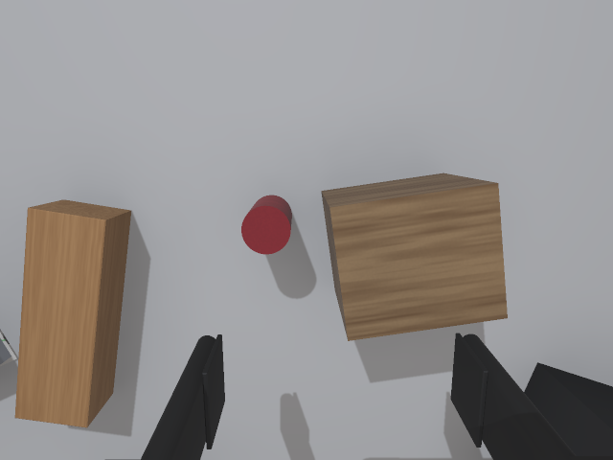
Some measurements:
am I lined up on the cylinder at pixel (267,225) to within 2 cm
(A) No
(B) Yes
(A)

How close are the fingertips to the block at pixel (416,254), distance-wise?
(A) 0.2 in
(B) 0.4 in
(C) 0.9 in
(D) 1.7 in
(D)

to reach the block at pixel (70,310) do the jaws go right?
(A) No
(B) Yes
(A)

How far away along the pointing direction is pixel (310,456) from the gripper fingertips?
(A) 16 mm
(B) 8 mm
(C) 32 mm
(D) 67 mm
(D)

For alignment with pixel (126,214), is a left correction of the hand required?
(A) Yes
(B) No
(A)

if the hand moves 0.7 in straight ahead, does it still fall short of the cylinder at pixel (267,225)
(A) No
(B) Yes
(B)

